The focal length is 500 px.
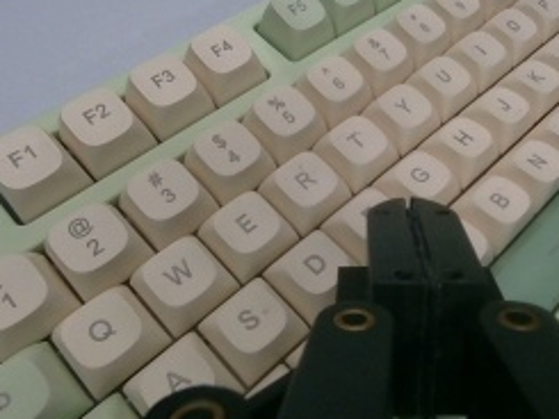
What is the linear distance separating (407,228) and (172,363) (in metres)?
0.056

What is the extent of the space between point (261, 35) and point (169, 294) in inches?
3.54

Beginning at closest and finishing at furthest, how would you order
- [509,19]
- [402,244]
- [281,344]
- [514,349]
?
1. [514,349]
2. [402,244]
3. [281,344]
4. [509,19]

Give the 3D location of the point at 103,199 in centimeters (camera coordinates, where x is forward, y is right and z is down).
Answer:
(12.9, -4.2, -0.2)

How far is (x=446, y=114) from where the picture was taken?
0.142m

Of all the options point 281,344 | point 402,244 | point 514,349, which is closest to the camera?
point 514,349

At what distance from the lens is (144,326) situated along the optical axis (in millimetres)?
109

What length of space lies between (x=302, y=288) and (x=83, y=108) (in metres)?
0.071

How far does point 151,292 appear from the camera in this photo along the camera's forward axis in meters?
0.112

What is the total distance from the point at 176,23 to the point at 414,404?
183mm

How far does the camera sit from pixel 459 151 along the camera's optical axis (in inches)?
5.12

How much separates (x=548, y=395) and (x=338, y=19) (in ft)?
0.443

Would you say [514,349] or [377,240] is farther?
[377,240]

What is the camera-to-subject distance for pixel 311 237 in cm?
11.9

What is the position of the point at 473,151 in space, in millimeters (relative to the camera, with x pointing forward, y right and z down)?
(130, 53, -16)

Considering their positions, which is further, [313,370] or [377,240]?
[377,240]

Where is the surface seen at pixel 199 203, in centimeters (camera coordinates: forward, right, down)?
(12.3, -1.8, -0.1)

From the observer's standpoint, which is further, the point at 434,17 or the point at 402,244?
the point at 434,17

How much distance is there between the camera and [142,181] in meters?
0.124

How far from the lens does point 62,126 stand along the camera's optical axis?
0.430 ft

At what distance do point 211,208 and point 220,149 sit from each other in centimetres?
1.5

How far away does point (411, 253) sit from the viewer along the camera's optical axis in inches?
3.08

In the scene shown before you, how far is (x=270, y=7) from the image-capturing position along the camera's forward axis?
6.00 inches
